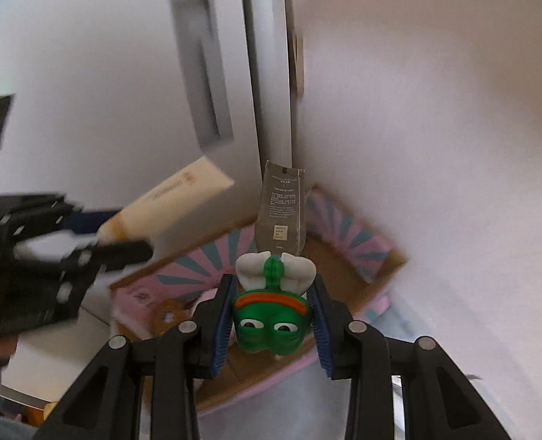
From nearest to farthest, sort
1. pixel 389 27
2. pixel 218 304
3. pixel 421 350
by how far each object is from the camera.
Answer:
1. pixel 421 350
2. pixel 218 304
3. pixel 389 27

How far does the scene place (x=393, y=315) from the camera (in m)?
0.29

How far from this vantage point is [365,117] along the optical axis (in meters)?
0.23

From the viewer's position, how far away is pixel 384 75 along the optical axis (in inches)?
7.28

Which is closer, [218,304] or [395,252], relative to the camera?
[218,304]

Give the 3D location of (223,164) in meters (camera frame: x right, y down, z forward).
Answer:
(-0.071, -0.083, 0.348)

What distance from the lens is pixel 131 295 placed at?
0.28 m

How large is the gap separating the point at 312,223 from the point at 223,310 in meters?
0.31

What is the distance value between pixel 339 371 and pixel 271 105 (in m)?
0.34

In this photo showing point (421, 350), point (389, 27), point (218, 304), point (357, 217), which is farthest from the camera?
point (357, 217)

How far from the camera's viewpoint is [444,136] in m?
0.16

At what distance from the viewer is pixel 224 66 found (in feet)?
0.83

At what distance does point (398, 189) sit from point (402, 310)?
17.3cm

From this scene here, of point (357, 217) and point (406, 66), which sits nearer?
point (406, 66)

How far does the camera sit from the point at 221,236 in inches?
12.35

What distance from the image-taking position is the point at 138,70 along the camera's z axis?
192 mm

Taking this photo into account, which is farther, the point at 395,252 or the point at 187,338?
the point at 395,252

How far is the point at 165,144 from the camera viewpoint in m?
0.28

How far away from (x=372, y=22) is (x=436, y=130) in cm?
12.2

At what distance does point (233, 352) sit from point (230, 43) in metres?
0.40

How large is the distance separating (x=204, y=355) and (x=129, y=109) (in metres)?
0.27

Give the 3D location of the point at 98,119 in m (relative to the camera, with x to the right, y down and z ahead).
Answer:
(-0.194, -0.112, 0.200)

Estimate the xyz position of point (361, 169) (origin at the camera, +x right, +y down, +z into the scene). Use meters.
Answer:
(0.110, -0.061, 0.273)
